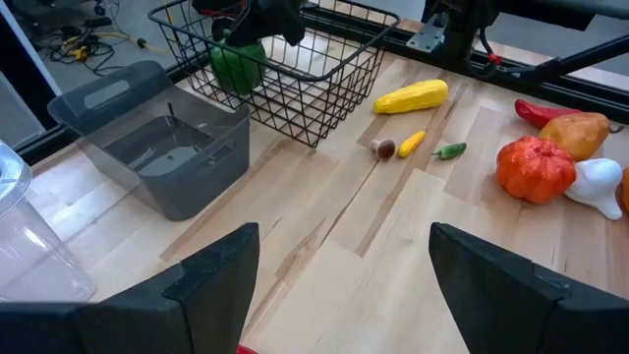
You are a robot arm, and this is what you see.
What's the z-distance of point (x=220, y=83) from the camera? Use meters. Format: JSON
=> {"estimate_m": 0.459}
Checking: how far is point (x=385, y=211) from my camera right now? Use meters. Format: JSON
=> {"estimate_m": 0.368}
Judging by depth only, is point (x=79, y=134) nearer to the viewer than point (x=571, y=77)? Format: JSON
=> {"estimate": true}
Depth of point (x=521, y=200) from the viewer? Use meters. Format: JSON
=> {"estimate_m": 0.387}
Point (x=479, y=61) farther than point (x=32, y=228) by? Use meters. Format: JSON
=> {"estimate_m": 0.381}
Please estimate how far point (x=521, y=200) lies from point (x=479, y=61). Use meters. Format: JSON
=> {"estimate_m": 0.328}
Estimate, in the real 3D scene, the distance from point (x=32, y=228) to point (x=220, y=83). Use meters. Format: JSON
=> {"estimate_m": 0.305}
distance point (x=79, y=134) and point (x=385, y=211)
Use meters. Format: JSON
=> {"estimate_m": 0.338}
